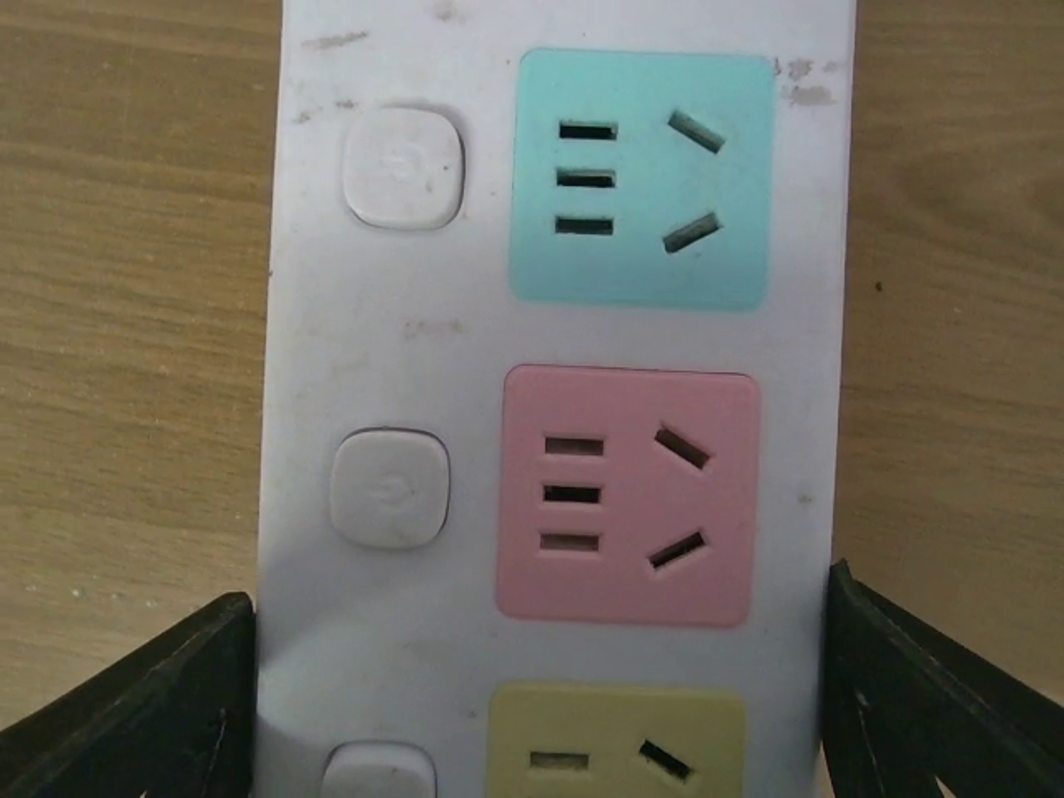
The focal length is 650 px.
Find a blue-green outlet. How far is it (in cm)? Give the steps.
Pixel: (644, 157)
Edge pixels: (513, 175), (771, 184)
Size in the image = sqrt((771 - 513)**2 + (184 - 175)**2) = 258 px
Real size ~ 3.3 cm
Distance = focal length * real size / size in the image = 650 * 3.3 / 258 = 8.3 cm
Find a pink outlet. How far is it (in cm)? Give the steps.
Pixel: (629, 511)
Edge pixels: (502, 491), (755, 501)
Size in the image = sqrt((755 - 502)**2 + (501 - 491)**2) = 253 px
Real size ~ 3.2 cm
Distance = focal length * real size / size in the image = 650 * 3.2 / 253 = 8.2 cm
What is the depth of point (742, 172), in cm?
8.4
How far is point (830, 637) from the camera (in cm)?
7.8
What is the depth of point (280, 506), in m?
0.08
